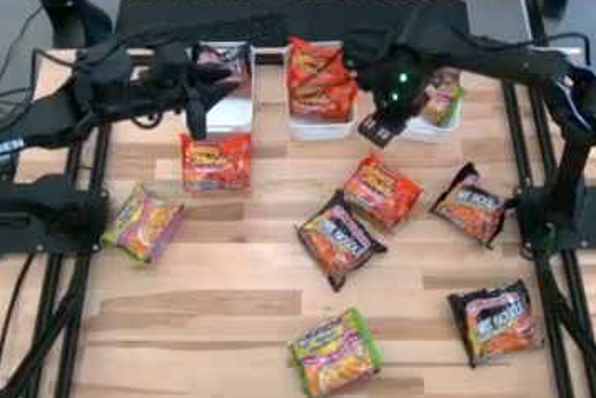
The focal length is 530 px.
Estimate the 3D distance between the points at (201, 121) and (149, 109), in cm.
9.0
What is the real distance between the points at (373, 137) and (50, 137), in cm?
48.1
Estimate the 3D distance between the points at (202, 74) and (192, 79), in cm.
1.8
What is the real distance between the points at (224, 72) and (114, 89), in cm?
19.2
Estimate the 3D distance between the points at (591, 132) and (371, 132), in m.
0.319
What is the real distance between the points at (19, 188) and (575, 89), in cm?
85.5
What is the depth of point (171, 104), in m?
0.796
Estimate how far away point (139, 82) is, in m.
0.781
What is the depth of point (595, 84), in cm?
70.9
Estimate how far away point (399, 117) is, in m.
0.893
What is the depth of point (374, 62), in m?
0.788
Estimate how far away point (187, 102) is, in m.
0.762
